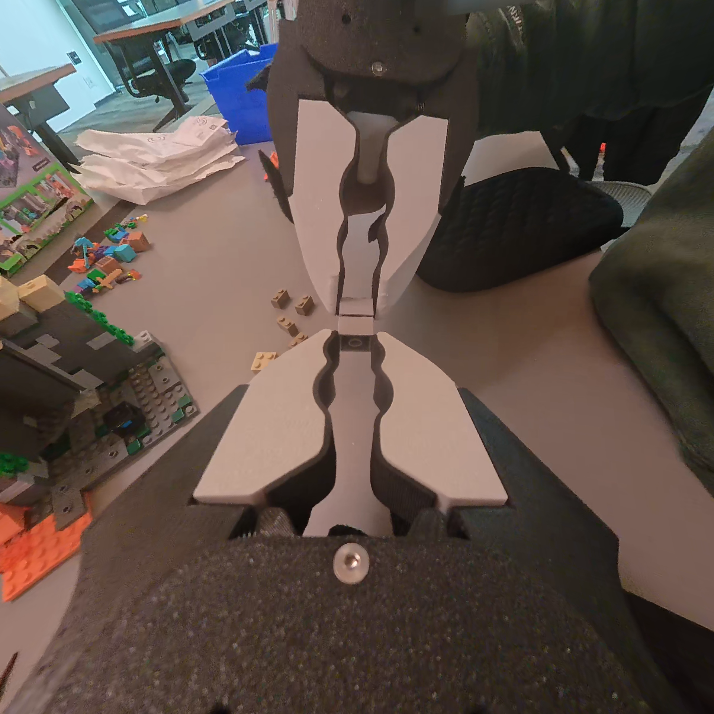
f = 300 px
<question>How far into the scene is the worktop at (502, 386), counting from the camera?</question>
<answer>19 cm</answer>
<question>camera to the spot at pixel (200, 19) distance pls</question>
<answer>234 cm</answer>
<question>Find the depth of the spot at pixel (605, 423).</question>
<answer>17 cm</answer>
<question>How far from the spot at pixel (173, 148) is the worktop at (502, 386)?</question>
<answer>60 cm</answer>
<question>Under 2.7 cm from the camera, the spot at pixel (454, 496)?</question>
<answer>no</answer>
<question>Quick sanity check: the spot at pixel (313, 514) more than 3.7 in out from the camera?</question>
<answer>yes</answer>
